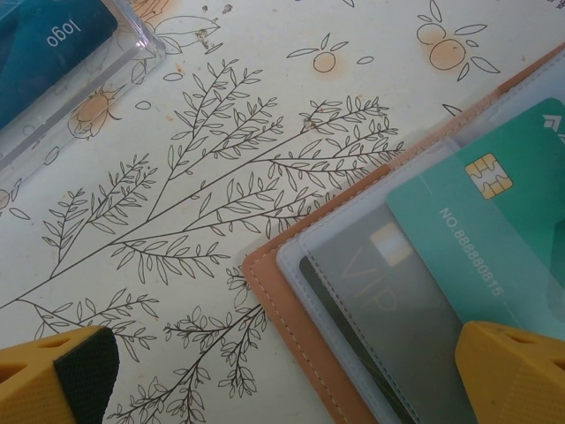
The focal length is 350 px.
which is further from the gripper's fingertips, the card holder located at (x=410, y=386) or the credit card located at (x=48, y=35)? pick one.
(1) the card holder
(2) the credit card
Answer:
2
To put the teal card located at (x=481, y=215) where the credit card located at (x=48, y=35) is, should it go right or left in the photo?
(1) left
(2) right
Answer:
1
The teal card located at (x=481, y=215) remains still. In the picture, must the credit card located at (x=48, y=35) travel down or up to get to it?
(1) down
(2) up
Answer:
1
